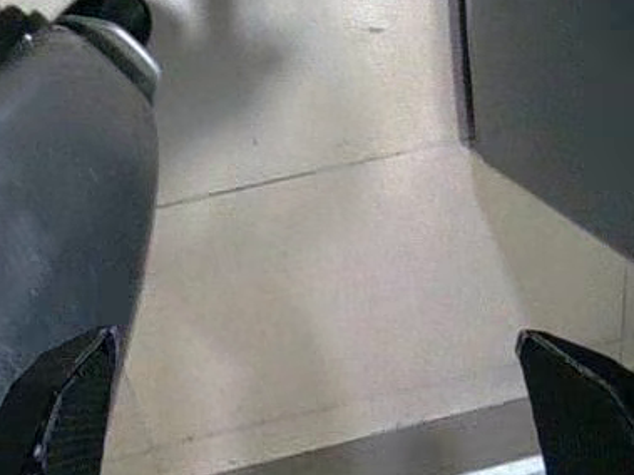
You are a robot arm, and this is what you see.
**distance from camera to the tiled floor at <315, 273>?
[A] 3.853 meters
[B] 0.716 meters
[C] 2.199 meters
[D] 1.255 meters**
[B]

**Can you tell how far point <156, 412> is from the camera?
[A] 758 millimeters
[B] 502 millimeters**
[A]

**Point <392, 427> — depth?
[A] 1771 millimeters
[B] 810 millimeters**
[B]

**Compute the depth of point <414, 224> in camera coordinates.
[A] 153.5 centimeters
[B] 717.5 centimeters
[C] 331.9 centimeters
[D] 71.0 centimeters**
[D]

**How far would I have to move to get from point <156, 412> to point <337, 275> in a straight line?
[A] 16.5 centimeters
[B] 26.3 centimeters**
[B]

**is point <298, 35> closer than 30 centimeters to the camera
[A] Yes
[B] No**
[B]

